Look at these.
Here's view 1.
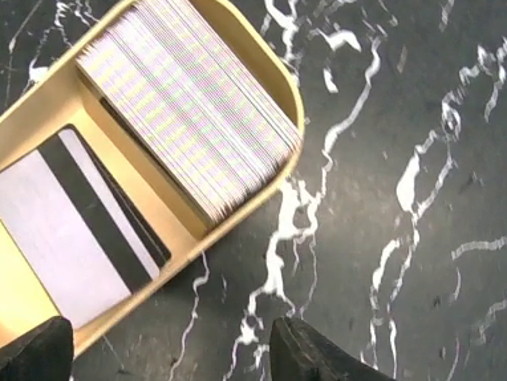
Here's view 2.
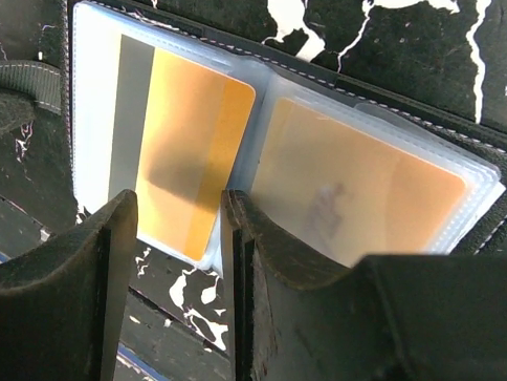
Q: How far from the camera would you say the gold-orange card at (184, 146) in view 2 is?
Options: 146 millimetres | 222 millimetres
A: 146 millimetres
